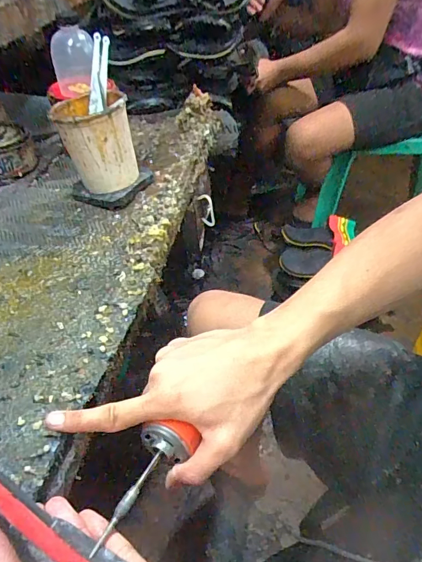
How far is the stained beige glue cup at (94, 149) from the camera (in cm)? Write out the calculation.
Edge pixels: (85, 95), (103, 194)
Physical span ≈ 13.2 cm
Span in pixels = √((103 − 85)² + (194 − 95)²) = 101 px
Focal length ≈ 400 px
Distance from the camera = focal length × physical span / span in pixels = 400 × 13.2 / 101 = 52.3 cm
